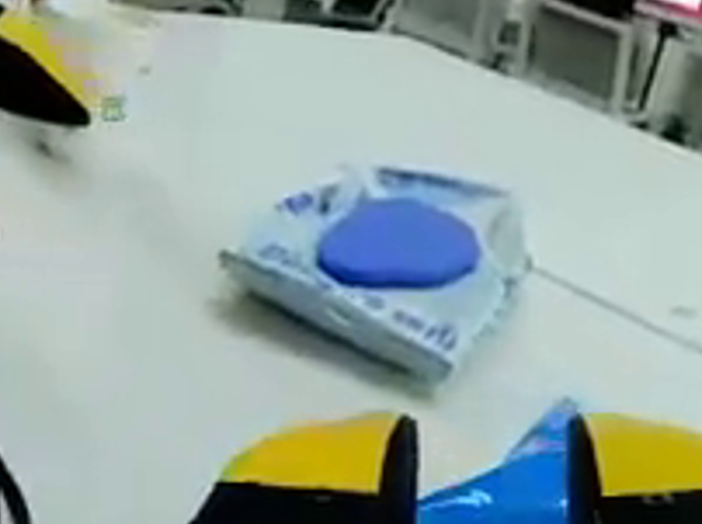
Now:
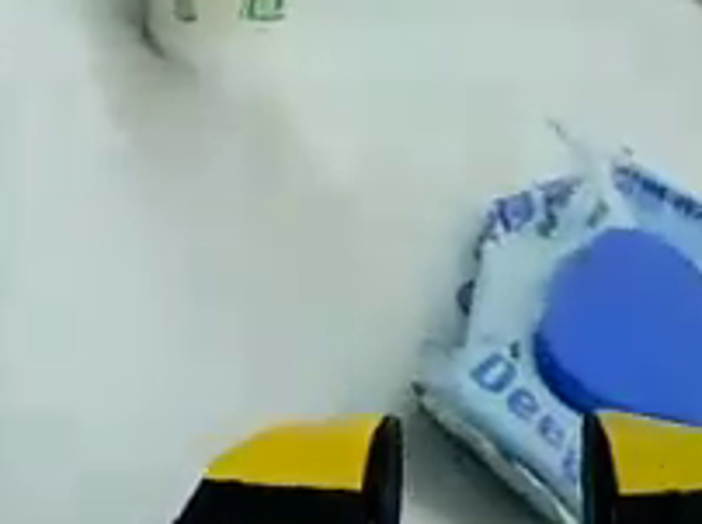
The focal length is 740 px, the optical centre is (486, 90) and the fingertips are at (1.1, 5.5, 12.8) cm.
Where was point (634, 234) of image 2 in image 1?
[386, 201]
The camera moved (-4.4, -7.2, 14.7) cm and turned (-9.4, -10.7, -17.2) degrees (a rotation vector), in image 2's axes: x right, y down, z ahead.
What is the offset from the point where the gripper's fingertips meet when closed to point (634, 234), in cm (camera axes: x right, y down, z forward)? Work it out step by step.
Same point in image 1: (386, 201)
Lens distortion: small
With the camera's turn undone = (386, 201) rotated by (9.4, 10.7, 17.2) degrees = (514, 66)
Shift in y = 66 - 234 = -168 px
Pixels from centre = 66 - 90 = -24 px
Depth = (focal length * move down - pixels from centre * move ahead) / shift = (740 * (-7.2) - (-24) * 14.7) / (-168) = (-5328 - (-352.8)) / (-168) = -4975.2 / (-168) = 29.6 cm
Right of the camera ≈ 6.1 cm
Down from the camera ≈ 5.9 cm
From the fingertips = (right, down, depth) - fingertips = (6.1, 5.9, 29.6) - (1.1, 5.5, 12.8) = (5.0, 0.4, 16.8) cm
Between the fingers? no
